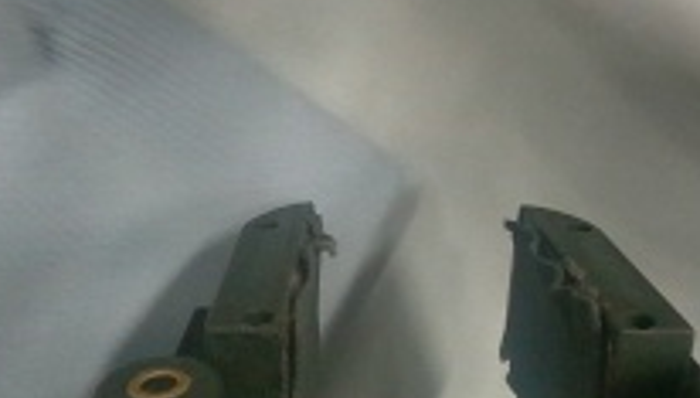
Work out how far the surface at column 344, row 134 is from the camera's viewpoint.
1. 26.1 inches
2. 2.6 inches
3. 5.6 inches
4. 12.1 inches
3

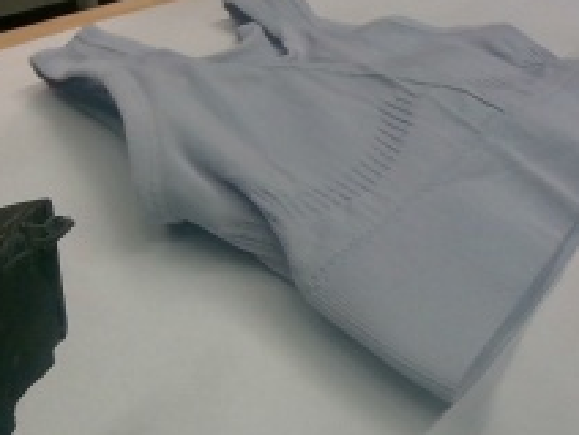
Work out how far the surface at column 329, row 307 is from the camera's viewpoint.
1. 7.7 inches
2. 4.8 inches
1

